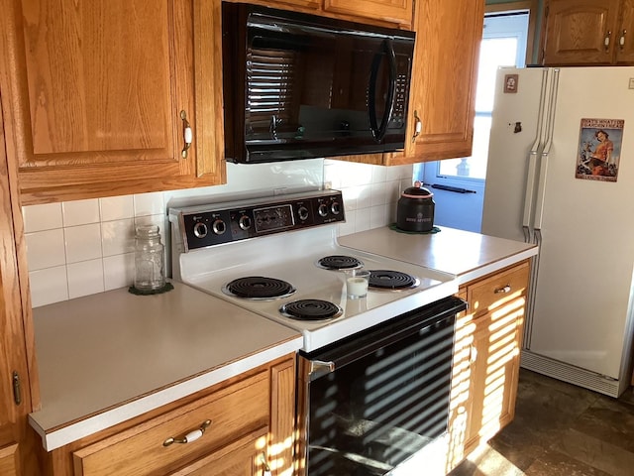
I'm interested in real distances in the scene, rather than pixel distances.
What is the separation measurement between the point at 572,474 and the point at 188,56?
2179 millimetres

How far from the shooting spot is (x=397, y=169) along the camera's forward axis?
8.92 feet

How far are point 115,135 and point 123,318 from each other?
1.63 feet

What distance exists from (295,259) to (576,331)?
1.76 metres

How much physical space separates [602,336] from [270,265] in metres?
1.91

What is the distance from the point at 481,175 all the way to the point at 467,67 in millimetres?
2047

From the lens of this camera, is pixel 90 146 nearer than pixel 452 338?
Yes

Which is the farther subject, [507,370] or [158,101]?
[507,370]

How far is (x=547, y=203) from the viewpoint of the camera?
3.10 metres

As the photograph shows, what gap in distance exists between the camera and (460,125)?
242cm

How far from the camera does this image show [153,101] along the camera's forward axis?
1.45 meters

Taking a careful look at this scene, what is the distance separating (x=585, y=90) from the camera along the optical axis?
2.90 meters

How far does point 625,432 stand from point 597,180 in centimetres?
121

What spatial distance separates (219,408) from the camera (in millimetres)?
1360

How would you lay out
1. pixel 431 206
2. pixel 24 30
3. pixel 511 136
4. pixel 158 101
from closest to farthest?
pixel 24 30, pixel 158 101, pixel 431 206, pixel 511 136

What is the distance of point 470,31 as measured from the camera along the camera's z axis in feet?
7.66

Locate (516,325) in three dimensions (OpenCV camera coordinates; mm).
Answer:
(849, 373, 2486)

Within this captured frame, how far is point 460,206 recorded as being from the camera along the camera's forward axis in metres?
4.39

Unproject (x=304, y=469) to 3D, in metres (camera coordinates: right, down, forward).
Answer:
(-0.03, 0.64, 1.62)

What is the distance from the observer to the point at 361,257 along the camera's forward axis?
2258mm

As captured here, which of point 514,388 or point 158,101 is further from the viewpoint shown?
point 514,388

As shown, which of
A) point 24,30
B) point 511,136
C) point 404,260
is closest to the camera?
point 24,30

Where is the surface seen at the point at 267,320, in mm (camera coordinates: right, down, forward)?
(-133, 225, 1591)
